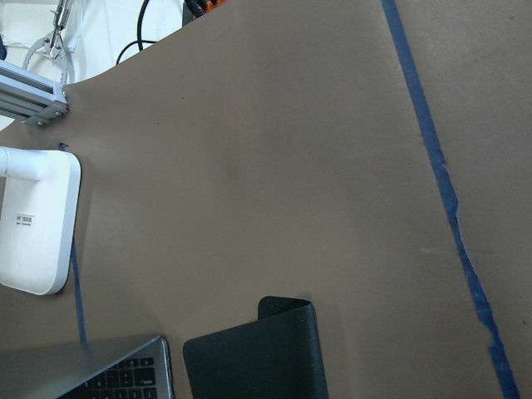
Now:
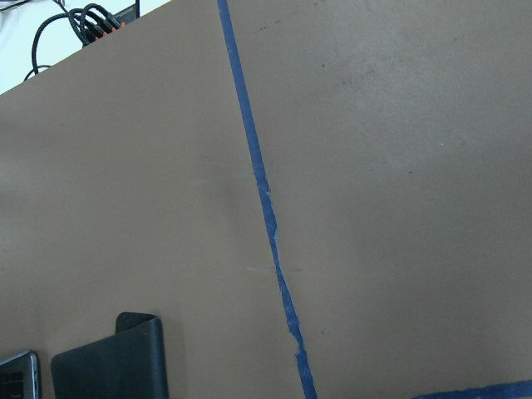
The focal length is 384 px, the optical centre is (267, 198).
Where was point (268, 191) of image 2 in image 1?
[445, 163]
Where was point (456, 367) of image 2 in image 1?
out of view
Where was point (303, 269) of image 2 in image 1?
[495, 251]
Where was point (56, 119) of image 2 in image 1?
[174, 92]
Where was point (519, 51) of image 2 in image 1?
out of view
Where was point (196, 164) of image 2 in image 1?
[349, 135]
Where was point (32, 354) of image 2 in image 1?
[162, 339]
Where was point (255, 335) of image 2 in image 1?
[434, 324]
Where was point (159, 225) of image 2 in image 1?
[305, 203]
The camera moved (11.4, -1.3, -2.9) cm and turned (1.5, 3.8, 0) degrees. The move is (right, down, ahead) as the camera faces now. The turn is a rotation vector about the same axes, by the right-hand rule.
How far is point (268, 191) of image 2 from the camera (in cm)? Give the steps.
In image 1: (445, 163)
Lens distortion: small
Without the rotation = (445, 163) rotated by (-1.5, -3.8, 0) degrees = (415, 174)
Disparity in x = 415 - 268 = 147 px
Pixels from centre = 415 - 267 = 148 px
Depth = (focal length * move right - pixels from centre * move ahead) / disparity = (384 * 11.4 - 148 * (-2.9)) / 147 = (4377.6 - (-429.2)) / 147 = 4806.8 / 147 = 32.7 cm
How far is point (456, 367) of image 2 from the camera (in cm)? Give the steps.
In image 1: out of view, so can't triangulate
Depth by eye ~ 26.1 cm
